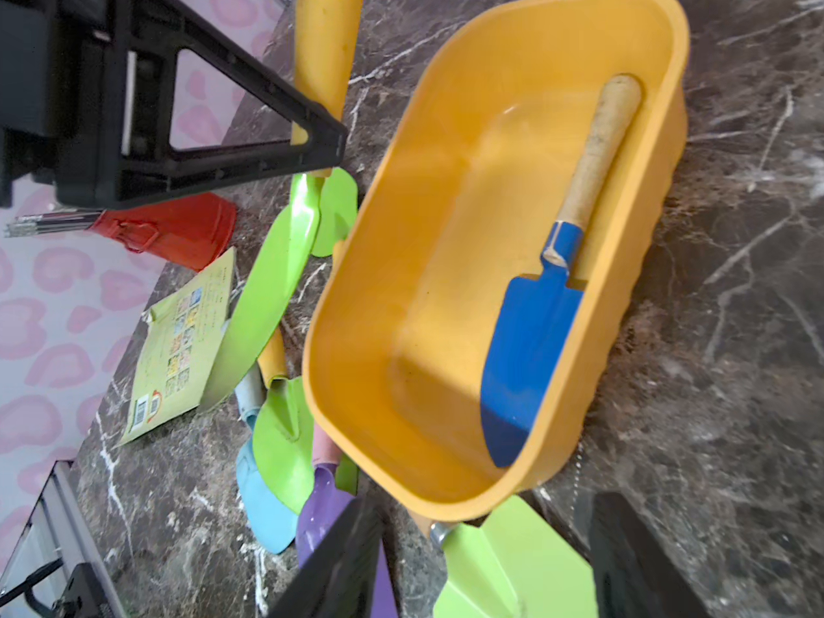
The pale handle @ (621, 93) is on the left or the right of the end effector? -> right
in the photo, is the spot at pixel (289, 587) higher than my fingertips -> no
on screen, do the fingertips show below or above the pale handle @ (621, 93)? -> below
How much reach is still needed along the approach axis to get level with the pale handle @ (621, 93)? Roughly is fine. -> approx. 20 cm
